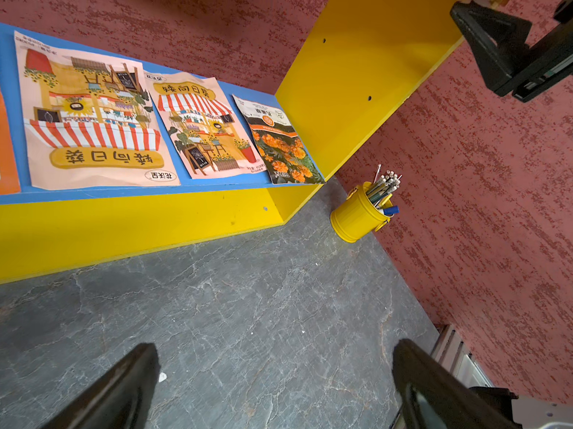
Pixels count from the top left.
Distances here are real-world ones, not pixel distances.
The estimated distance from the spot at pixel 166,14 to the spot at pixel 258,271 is 0.453 m.
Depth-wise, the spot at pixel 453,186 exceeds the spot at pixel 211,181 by 0.346 m.
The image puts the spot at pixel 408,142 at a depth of 0.674 m.
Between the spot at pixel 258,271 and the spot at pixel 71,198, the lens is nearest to the spot at pixel 71,198.
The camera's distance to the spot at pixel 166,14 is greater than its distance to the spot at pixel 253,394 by 0.101 m.
